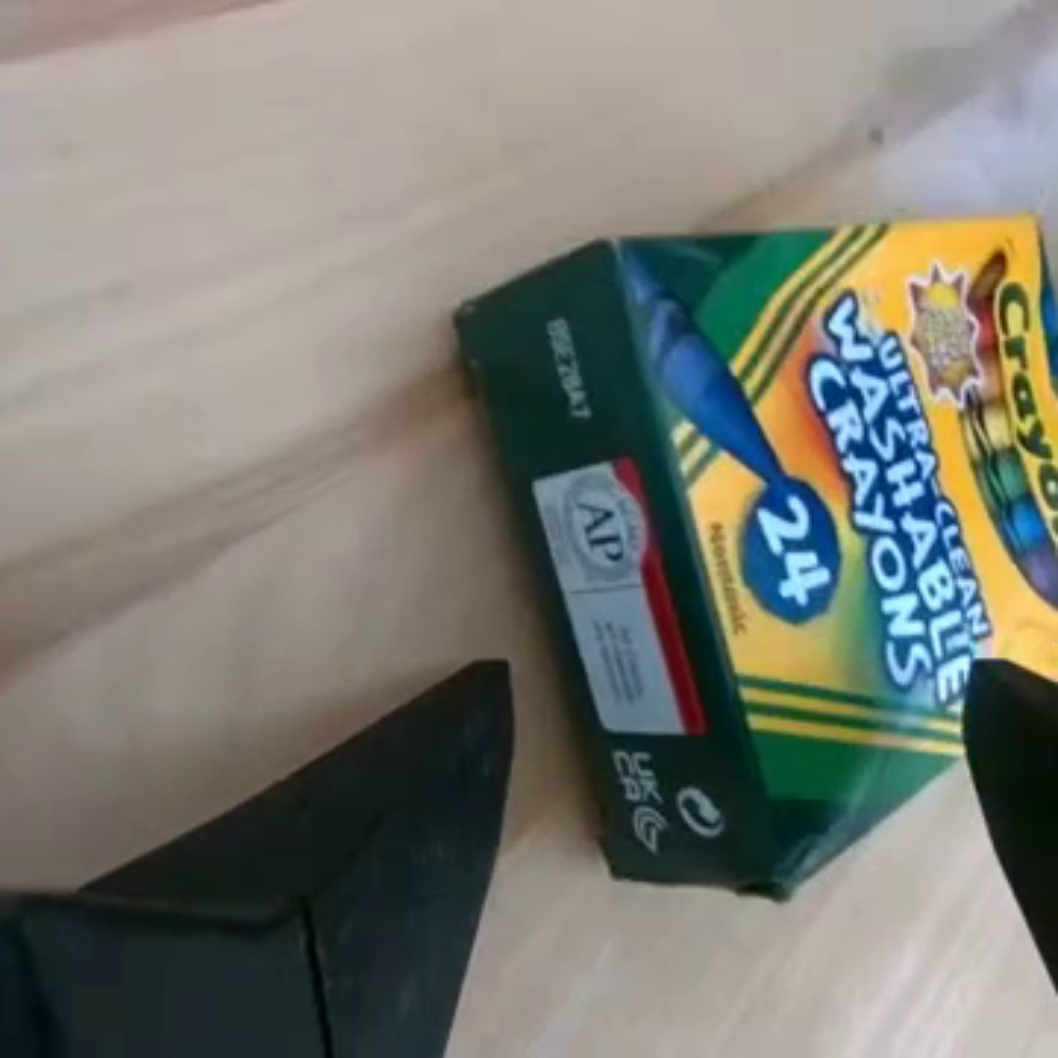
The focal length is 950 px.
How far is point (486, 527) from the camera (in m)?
0.115
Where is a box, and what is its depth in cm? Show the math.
Pixel: (780, 398)
Edge pixels: (735, 235), (896, 806)
Apparent size = √((896 - 735)² + (806 - 235)²) = 593 px
Actual size ≈ 6.8 cm
Depth = focal length × actual size / apparent size = 950 × 6.8 / 593 = 10.9 cm
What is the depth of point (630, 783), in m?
0.110
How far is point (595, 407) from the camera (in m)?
0.099
